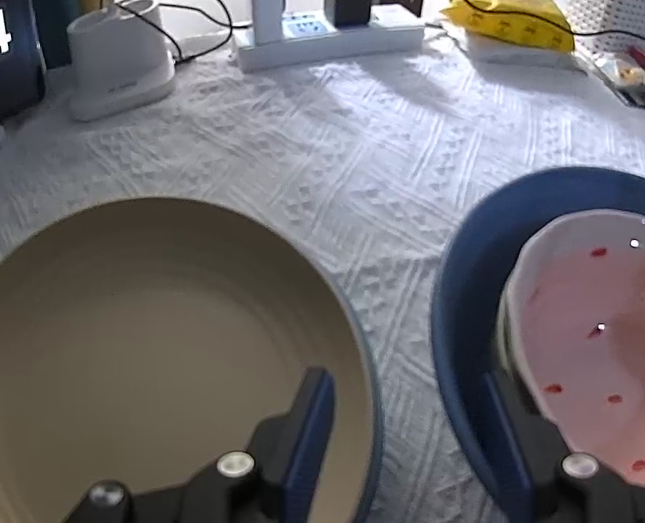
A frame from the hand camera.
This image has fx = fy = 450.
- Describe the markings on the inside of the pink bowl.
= Small red spots
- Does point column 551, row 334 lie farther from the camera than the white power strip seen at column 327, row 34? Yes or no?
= no
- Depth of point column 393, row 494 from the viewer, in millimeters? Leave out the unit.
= 162
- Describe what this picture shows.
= Two dark gripper fingers reach over a table with a textured white cloth, holding a large tan plate, a blue bowl with a pink bowl inside it, and a white power strip with cables at the back.
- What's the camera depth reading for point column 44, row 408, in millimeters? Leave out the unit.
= 171
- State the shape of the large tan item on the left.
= It is round.
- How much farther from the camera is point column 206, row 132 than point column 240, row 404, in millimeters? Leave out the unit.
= 139
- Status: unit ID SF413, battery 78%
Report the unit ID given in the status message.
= SF413
